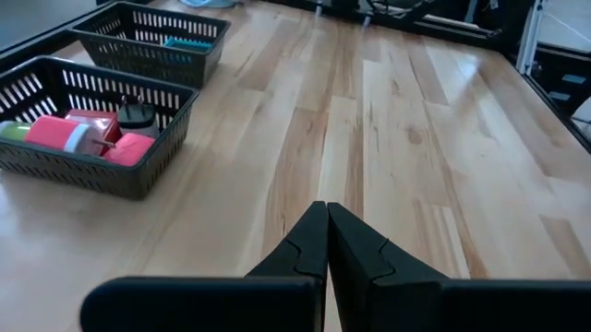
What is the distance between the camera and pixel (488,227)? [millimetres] 261 mm
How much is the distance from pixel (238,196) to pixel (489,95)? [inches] 15.5 in
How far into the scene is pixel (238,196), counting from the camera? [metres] 0.246 m
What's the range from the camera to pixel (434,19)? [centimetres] 61.4 cm
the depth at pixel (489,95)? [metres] 0.426 m
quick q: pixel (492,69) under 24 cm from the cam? No
